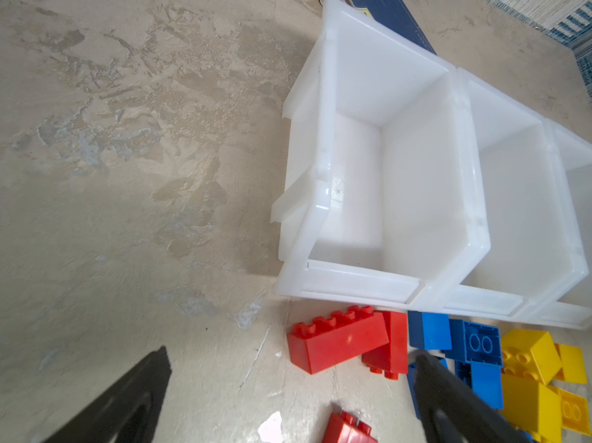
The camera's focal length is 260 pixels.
1. Swinging the camera left or right would put the blue brick at (428, 325) closer to the centre of view. Which is it? Answer in JSON.
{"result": "right"}
2. Counting pixel columns from the left edge, does the blue brick at (428, 325) come after the middle column? Answer in JSON.
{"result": "yes"}
